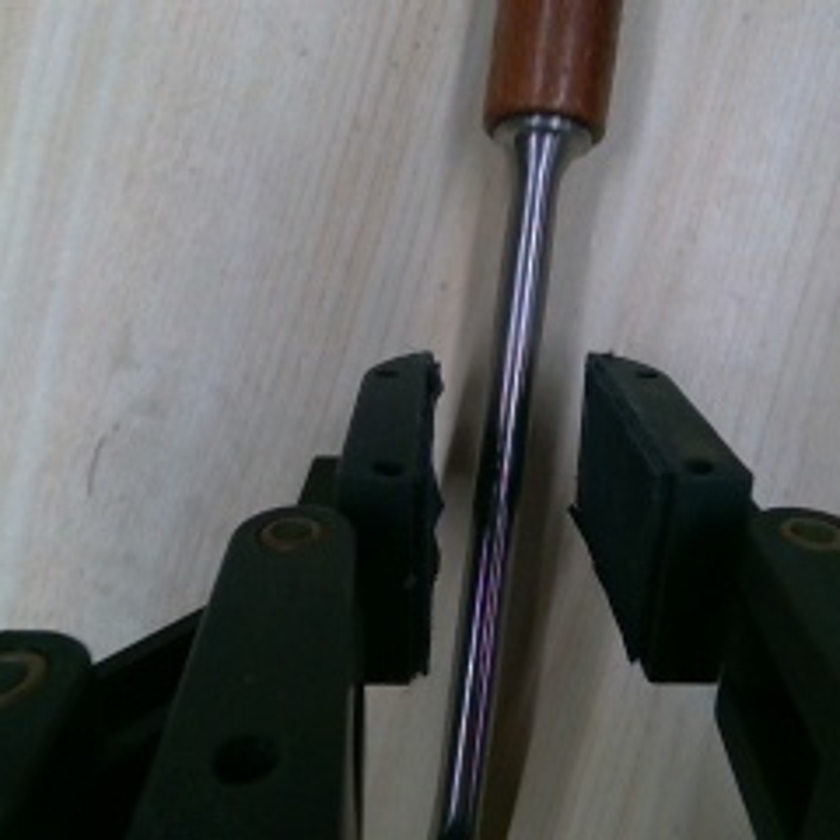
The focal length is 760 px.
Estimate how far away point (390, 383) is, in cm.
9.4
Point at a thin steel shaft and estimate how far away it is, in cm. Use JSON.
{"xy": [544, 138], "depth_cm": 9.6}
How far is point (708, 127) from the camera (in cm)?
11.9
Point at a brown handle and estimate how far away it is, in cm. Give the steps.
Pixel: (547, 75)
Edge pixels: (490, 59), (609, 72)
Apparent span = √((609 - 490)² + (72 - 59)²) = 120 px
Physical span ≈ 1.5 cm
Depth = focal length × physical span / apparent span = 760 × 1.5 / 120 = 9.5 cm
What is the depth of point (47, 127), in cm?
12.1
